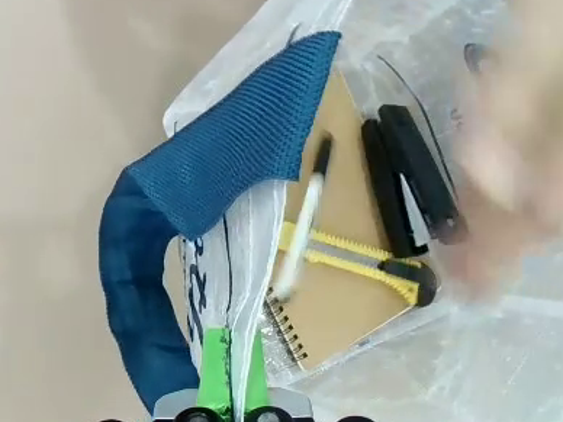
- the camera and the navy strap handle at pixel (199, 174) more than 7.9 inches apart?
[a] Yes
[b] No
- [b]
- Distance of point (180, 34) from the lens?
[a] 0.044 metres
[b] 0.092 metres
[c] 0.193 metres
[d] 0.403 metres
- [d]
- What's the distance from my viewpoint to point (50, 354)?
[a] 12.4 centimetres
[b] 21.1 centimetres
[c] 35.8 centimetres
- [c]
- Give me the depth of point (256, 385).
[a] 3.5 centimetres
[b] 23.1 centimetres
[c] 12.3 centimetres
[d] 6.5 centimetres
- [c]
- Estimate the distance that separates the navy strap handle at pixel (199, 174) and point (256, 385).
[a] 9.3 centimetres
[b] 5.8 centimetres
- [b]
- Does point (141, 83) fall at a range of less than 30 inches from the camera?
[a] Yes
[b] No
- [a]
